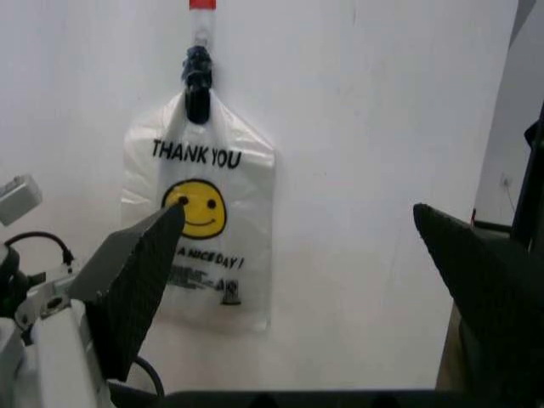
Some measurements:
> which is nearer, point (276, 234) or point (464, 264)
Tell me briefly.
Pretty sure it's point (464, 264).
> If I'm looking through this camera, how far away is point (456, 271) (cm)? Tell me briefly.
9.7 centimeters.
> From the camera's point of view, is point (136, 215) more than 80 centimeters away? (Y/N)
N
> What depth does the camera see point (376, 337) at (cm)? Tell me briefly.
Maybe 55.1 centimeters.
> What's the depth of point (189, 85) in this frame (cm)? Tell me briefly.
Close to 49.5 centimeters.
> Please estimate how far point (189, 85) lies from point (136, 215). (in cm) Tell me briefly.
They're about 21.8 centimeters apart.
> Give me the range from the camera to point (431, 93). (in cm) Tell me briefly.
Roughly 46.9 centimeters.
